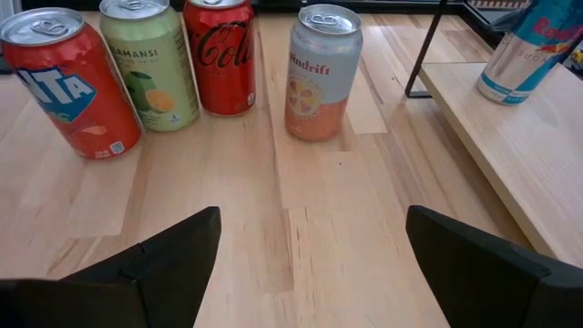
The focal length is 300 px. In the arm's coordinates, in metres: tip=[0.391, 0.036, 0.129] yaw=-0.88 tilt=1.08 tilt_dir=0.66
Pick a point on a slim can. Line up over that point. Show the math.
Slim can: at (534, 50)
Going straight down, the gripper lands at: (291, 319)
Gap right in the image ≈ 0.217 m
Gap up in the image ≈ 0.202 m
Image right, in the arm's axes = (cos(yaw), sin(yaw)) = (cos(-0.88), sin(-0.88)) = (0.637, -0.771)
Image up, in the arm's axes = (-sin(yaw), cos(yaw)) = (0.771, 0.637)
Move = gap right × image right + gap up × image up = 0.217 × (0.637, -0.771) + 0.202 × (0.771, 0.637) = (0.294, -0.039) m
Target = tip + move = (0.391, 0.036) + (0.294, -0.039) = (0.685, -0.003) m
Length of the move = √(0.294² + (-0.039)²) = 0.297 m
Lined up to begin with (within 0.02 m)? 0.297 ≥ 0.02, so no
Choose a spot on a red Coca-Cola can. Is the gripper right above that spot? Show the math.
Red Coca-Cola can: at (219, 55)
Going straight down, the gripper lands at: (291, 319)
Gap right in the image ≈ -0.075 m
Gap up in the image ≈ 0.204 m
Image right, in the arm's axes = (cos(yaw), sin(yaw)) = (cos(-0.88), sin(-0.88)) = (0.637, -0.771)
Image up, in the arm's axes = (-sin(yaw), cos(yaw)) = (0.771, 0.637)
Move = gap right × image right + gap up × image up = -0.075 × (0.637, -0.771) + 0.204 × (0.771, 0.637) = (0.110, 0.188) m
Target = tip + move = (0.391, 0.036) + (0.110, 0.188) = (0.501, 0.224) m
Length of the move = √(0.110² + 0.188²) = 0.218 m
Lined up (within 0.02 m)? 0.218 ≥ 0.02, so no
